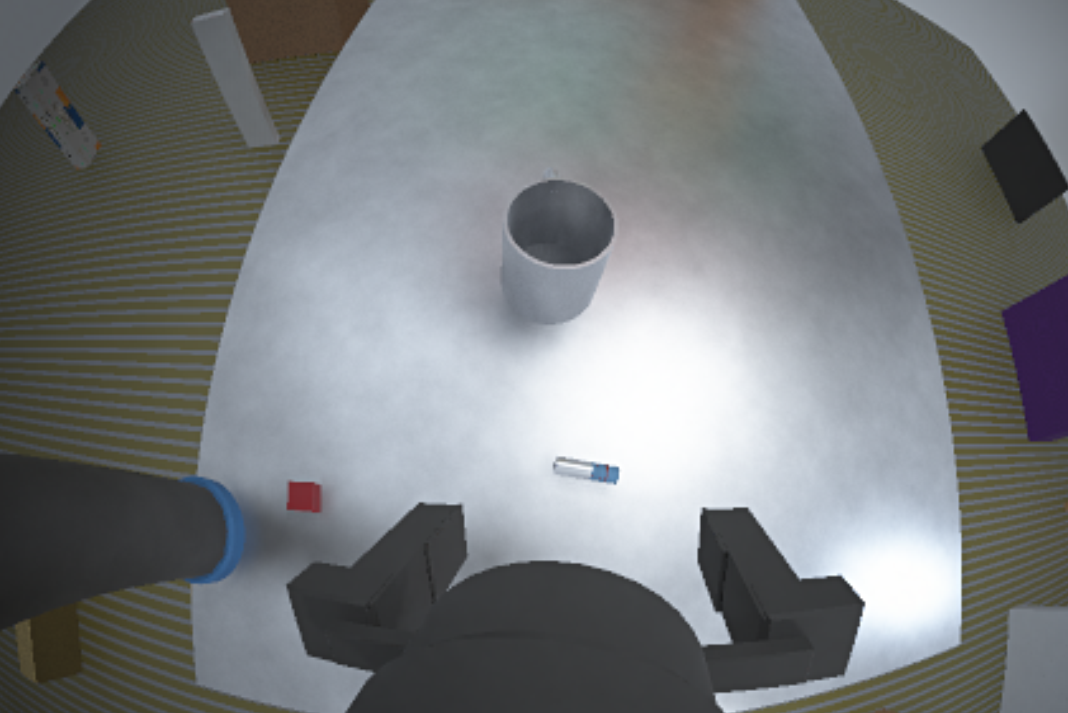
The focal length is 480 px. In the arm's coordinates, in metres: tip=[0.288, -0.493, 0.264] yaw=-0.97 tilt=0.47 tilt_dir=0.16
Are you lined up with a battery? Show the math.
Battery: at (587, 470)
Going straight down, the gripper lands at: (538, 532)
Offset right in the picture ≈ 0.036 m
Offset up in the picture ≈ 0.048 m
Picture right, in the arm's axes = (cos(yaw), sin(yaw)) = (cos(-0.97), sin(-0.97)) = (0.565, -0.825)
Picture up, in the arm's axes = (-sin(yaw), cos(yaw)) = (0.825, 0.565)
Move = offset right × picture right + offset up × picture up = 0.036 × (0.565, -0.825) + 0.048 × (0.825, 0.565) = (0.060, -0.003) m
Target = tip + move = (0.288, -0.493) + (0.060, -0.003) = (0.348, -0.496) m
Length of the move = √(0.060² + (-0.003)²) = 0.060 m
Lined up (within 0.02 m)? 0.060 ≥ 0.02, so no
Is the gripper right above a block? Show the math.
Block: at (303, 496)
Going straight down, the gripper lands at: (538, 532)
Offset right in the picture ≈ -0.185 m
Offset up in the picture ≈ 0.013 m
Picture right, in the arm's axes = (cos(yaw), sin(yaw)) = (cos(-0.97), sin(-0.97)) = (0.565, -0.825)
Picture up, in the arm's axes = (-sin(yaw), cos(yaw)) = (0.825, 0.565)
Move = offset right × picture right + offset up × picture up = -0.185 × (0.565, -0.825) + 0.013 × (0.825, 0.565) = (-0.094, 0.160) m
Target = tip + move = (0.288, -0.493) + (-0.094, 0.160) = (0.194, -0.333) m
Length of the move = √((-0.094)² + 0.160²) = 0.186 m
Lined up (within 0.02 m)? 0.186 ≥ 0.02, so no
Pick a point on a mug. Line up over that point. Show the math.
Mug: at (559, 237)
Going straight down, the gripper lands at: (538, 532)
Offset right in the picture ≈ 0.005 m
Offset up in the picture ≈ 0.255 m
Picture right, in the arm's axes = (cos(yaw), sin(yaw)) = (cos(-0.97), sin(-0.97)) = (0.565, -0.825)
Picture up, in the arm's axes = (-sin(yaw), cos(yaw)) = (0.825, 0.565)
Move = offset right × picture right + offset up × picture up = 0.005 × (0.565, -0.825) + 0.255 × (0.825, 0.565) = (0.213, 0.140) m
Target = tip + move = (0.288, -0.493) + (0.213, 0.140) = (0.501, -0.353) m
Length of the move = √(0.213² + 0.140²) = 0.255 m
Already lined up (within 0.02 m)? 0.255 ≥ 0.02, so no
